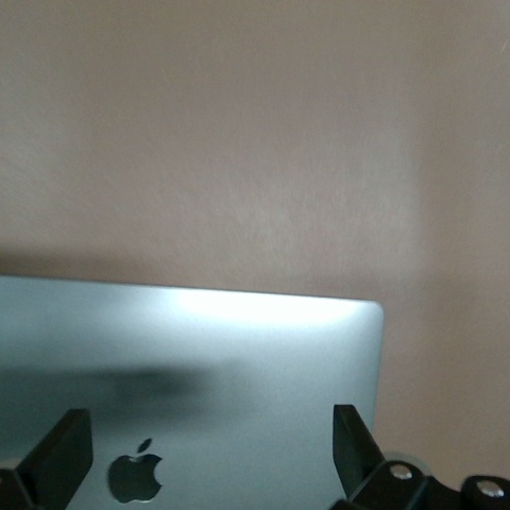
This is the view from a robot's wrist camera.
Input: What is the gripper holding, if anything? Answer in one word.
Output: Nothing
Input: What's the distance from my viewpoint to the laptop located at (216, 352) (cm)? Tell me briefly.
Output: About 24.5 cm from the camera.
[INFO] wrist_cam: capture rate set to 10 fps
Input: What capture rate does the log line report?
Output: 10 fps
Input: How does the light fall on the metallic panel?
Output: A bright glare runs along its upper edge, while a darker shadowy band crosses lower down.
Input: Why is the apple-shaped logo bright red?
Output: It's not red; it's black.
